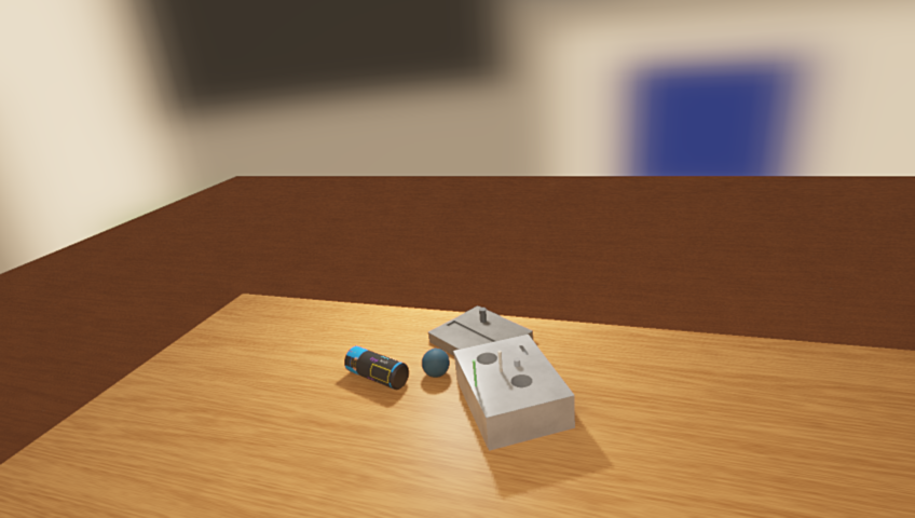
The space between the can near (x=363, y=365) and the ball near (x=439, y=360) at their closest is 2.5 centimetres.
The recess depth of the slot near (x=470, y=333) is 0.6 centimetres.
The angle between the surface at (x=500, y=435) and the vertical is 0 deg.
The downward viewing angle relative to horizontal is 23 deg.
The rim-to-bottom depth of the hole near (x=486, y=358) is 2.0 centimetres.
